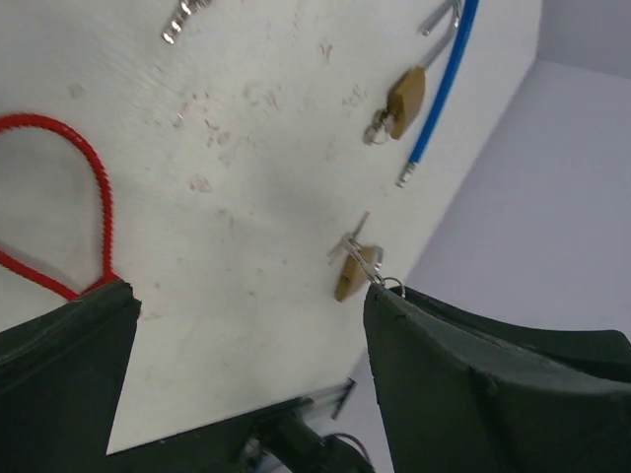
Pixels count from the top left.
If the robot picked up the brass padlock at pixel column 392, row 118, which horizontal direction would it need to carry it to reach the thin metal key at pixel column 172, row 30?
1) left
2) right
1
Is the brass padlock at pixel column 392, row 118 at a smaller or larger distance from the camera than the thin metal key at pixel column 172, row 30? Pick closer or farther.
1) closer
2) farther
2
